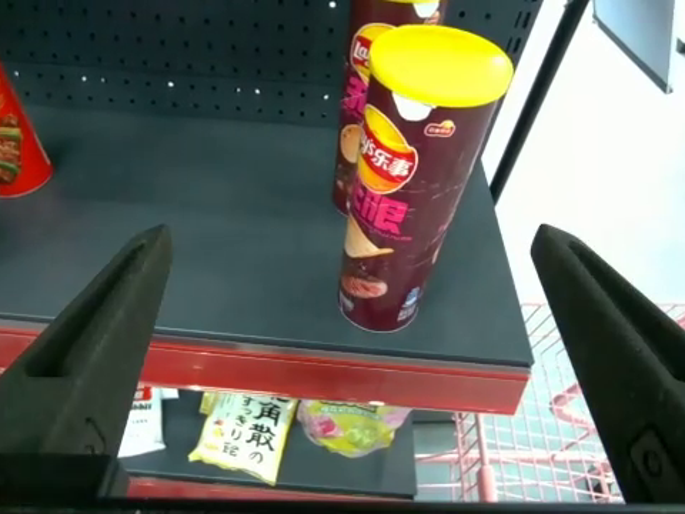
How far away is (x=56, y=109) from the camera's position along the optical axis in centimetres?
52.9

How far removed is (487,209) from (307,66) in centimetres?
24.2

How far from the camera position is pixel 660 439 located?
80 mm

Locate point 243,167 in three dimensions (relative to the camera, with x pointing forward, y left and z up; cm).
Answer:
(48.7, 10.5, 9.3)

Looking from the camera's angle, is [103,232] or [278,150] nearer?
[103,232]

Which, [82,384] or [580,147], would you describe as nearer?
[82,384]

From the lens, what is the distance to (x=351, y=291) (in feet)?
1.12

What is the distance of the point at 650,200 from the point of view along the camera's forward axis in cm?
202.6

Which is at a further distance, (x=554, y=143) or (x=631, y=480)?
(x=554, y=143)

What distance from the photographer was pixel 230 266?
1.300 feet

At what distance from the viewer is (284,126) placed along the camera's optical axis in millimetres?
547

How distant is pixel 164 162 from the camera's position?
1.583 feet

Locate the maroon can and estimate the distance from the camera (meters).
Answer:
[408, 186], 0.246 meters

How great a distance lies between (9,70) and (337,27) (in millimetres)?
371

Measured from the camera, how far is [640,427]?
0.09 m

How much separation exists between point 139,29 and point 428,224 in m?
0.40

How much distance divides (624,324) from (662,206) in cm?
230.4

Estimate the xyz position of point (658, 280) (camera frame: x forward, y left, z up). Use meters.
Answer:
(1.756, -1.135, -0.086)
